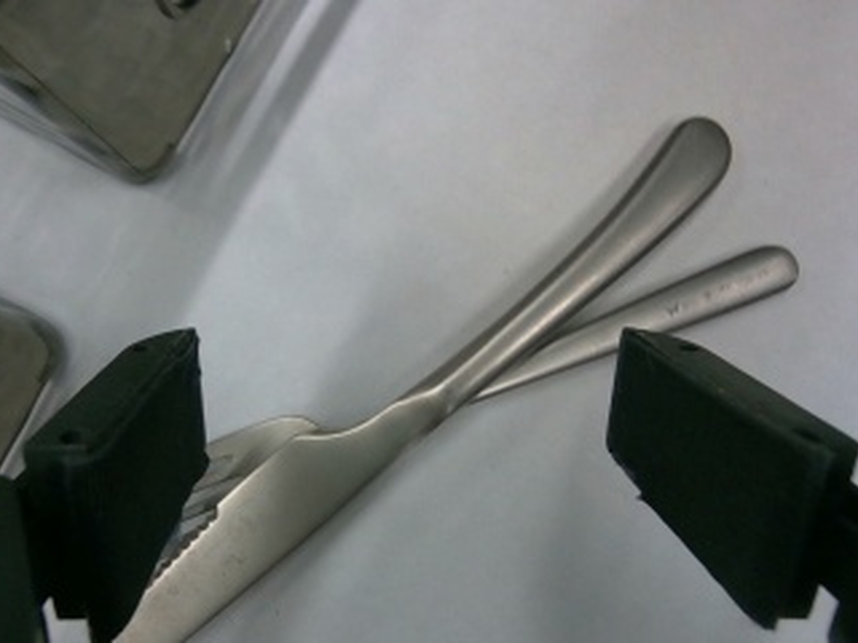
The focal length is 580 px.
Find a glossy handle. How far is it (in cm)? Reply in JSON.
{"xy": [682, 172], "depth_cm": 15.7}
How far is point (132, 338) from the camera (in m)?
0.159
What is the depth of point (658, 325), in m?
0.153
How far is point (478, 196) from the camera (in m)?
0.161
